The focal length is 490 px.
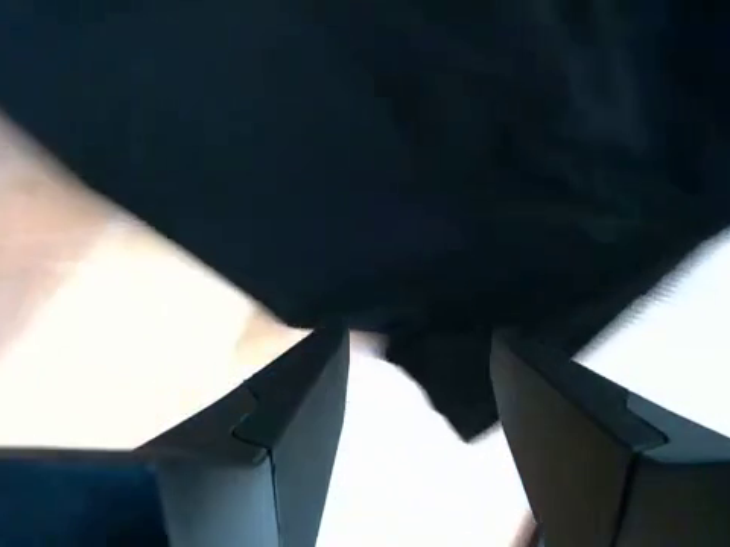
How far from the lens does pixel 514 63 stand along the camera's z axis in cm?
16.5

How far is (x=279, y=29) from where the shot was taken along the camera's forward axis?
13.6cm

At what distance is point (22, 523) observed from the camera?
0.116ft

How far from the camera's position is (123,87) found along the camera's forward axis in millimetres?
119

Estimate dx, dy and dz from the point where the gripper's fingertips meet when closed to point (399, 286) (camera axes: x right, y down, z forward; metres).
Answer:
(0.001, -0.014, 0.073)

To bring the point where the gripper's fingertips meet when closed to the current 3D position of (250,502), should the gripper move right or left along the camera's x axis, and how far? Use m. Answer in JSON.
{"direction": "left", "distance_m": 0.024}

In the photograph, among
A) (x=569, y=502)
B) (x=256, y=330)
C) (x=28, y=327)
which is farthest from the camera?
(x=256, y=330)

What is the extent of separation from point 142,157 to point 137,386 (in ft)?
0.221

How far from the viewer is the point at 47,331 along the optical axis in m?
0.125

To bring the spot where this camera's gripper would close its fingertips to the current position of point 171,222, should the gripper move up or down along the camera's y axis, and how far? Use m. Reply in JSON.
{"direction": "up", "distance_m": 0.033}

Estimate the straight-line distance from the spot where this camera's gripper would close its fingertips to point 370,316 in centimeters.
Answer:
7.3

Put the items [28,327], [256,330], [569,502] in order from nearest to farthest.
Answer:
[569,502] < [28,327] < [256,330]

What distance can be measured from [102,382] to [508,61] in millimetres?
161

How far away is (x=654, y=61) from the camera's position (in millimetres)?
187

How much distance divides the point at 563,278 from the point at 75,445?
176 millimetres

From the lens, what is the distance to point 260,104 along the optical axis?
0.140 meters

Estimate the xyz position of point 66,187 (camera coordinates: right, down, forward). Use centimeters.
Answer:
(-7.1, -2.0, 11.8)

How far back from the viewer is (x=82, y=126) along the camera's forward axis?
11.6 cm

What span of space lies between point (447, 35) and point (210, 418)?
13.9 cm

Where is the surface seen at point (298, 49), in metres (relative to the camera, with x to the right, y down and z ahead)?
(-0.019, -0.064, 0.141)

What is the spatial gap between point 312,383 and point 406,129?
0.366 feet

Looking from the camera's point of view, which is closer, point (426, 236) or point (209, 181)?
point (209, 181)

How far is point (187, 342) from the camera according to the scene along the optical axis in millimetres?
153

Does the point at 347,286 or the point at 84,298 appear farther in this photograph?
the point at 347,286

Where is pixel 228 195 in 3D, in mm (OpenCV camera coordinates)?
(-40, -23, 145)

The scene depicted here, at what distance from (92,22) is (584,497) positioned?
13.5cm
